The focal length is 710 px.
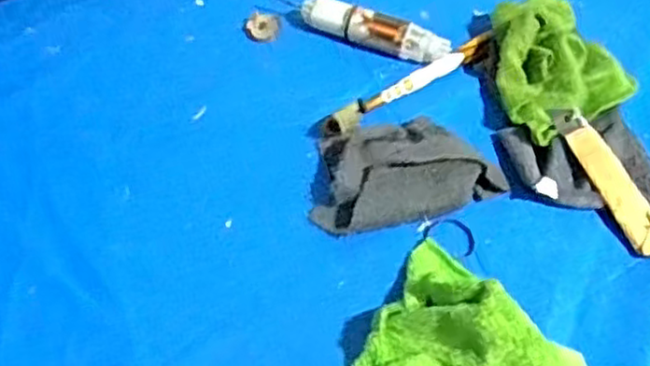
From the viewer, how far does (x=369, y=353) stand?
1.179 ft

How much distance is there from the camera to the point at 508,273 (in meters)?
0.409

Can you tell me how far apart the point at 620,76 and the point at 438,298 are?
0.232m

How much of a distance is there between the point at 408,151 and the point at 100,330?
202 millimetres

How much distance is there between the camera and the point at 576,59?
489mm

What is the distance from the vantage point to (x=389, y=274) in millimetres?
401

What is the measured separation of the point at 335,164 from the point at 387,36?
12.9cm

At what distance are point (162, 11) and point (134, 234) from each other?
0.201 metres

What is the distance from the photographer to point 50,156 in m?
0.436

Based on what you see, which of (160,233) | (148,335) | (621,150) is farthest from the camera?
(621,150)

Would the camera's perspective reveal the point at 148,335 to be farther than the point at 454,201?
No

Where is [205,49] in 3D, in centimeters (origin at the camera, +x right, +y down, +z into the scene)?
(-8.6, -9.7, 50.7)

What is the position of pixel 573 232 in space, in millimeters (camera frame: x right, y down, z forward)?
(149, 29, 429)

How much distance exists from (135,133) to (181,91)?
4.8 cm

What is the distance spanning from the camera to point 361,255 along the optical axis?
409mm

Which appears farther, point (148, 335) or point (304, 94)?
point (304, 94)

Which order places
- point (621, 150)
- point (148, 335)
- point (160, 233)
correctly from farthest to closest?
1. point (621, 150)
2. point (160, 233)
3. point (148, 335)

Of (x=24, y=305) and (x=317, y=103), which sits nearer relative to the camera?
(x=24, y=305)

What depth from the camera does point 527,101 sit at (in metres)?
0.468

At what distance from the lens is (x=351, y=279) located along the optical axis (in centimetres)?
39.8

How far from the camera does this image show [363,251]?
0.410m

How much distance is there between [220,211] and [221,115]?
8.0 cm

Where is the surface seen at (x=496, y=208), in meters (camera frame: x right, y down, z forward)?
(0.105, 0.016, 0.435)
